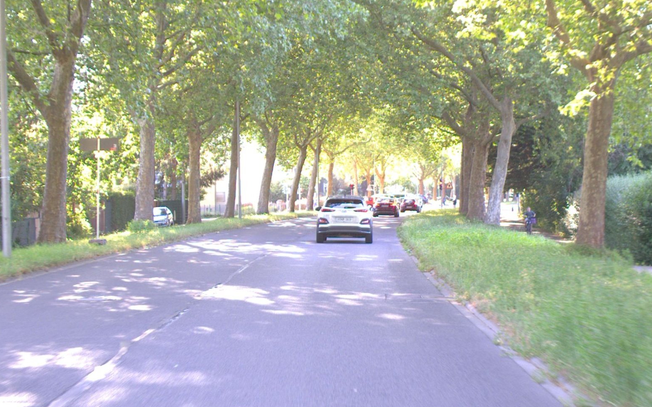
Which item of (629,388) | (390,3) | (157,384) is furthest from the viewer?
(390,3)

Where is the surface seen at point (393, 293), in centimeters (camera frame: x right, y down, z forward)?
(102, 135, 2177)

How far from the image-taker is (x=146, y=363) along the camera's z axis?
495 inches

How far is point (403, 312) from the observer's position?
1864 cm

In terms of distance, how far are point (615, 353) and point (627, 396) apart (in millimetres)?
358

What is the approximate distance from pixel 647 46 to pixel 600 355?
24.0 metres

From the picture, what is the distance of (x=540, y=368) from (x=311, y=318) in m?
5.14

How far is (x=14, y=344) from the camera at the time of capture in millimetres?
14290

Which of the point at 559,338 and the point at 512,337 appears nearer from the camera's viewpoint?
the point at 559,338

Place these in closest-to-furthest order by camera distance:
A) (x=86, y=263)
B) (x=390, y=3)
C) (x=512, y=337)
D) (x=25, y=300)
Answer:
(x=512, y=337)
(x=25, y=300)
(x=86, y=263)
(x=390, y=3)

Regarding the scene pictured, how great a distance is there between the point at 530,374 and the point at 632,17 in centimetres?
2214

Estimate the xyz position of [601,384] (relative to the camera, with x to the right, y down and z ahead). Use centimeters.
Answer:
(207, 135, 1083)

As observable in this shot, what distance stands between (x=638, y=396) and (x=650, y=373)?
1.30ft

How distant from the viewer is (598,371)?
10.4 meters

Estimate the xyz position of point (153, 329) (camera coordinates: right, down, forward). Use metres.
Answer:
(-1.92, 1.39, 15.98)

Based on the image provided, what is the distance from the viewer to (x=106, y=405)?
33.3 ft

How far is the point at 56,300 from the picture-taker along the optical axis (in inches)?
784

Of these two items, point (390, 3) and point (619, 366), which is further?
point (390, 3)

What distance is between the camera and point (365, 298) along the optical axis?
68.0 feet

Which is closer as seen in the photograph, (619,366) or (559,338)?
(619,366)

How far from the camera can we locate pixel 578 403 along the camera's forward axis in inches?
411

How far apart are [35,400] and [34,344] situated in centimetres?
402

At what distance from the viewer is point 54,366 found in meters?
12.4
